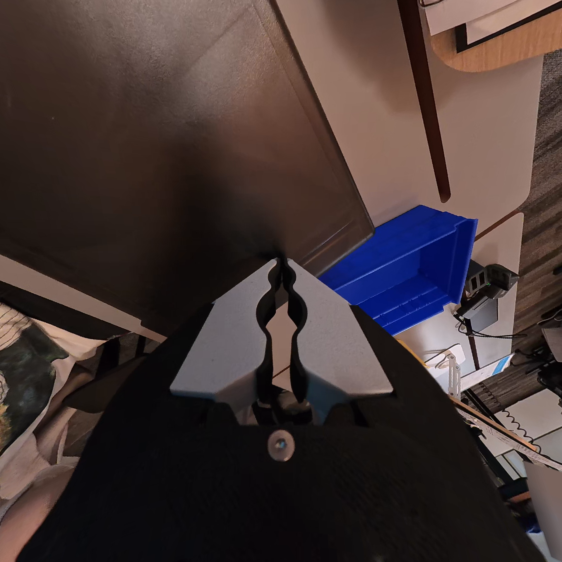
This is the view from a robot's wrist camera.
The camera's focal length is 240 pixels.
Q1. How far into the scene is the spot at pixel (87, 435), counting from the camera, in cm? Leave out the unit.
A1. 160.5

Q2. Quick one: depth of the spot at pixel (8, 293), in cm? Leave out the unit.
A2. 37.4

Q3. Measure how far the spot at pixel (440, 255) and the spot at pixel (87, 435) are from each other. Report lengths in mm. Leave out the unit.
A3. 2274

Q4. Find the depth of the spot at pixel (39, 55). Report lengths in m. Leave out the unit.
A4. 0.078

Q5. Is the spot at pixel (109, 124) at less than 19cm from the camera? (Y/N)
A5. Y

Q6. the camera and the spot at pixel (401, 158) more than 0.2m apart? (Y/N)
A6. Y

